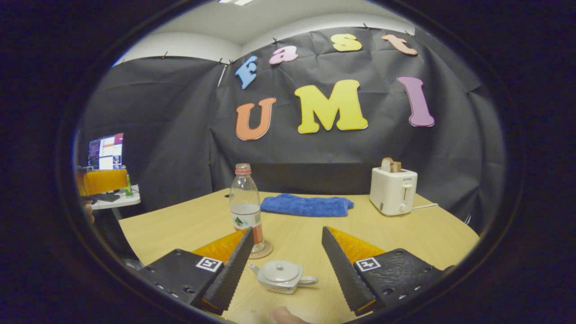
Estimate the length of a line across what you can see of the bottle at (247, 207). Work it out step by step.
Real span ≈ 5.6 cm
Opposite edges: (230, 210), (260, 206)
Span in the image = √((260 − 230)² + (210 − 206)²) = 30 px
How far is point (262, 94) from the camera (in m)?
0.81
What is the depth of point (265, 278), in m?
0.15
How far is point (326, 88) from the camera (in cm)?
61.2
